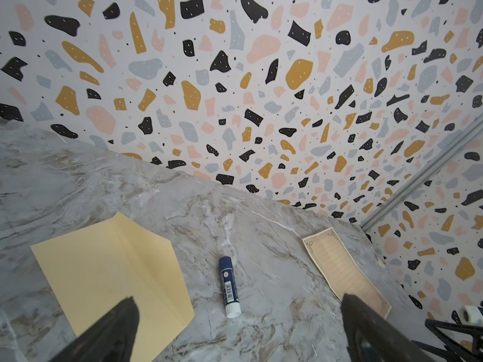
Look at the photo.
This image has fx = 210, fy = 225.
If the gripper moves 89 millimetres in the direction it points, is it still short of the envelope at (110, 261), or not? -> Yes.
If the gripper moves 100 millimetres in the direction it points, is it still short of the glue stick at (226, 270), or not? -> Yes.
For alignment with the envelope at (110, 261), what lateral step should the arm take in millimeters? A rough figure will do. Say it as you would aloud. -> Left by two hundred two millimetres.
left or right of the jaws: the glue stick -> Left.
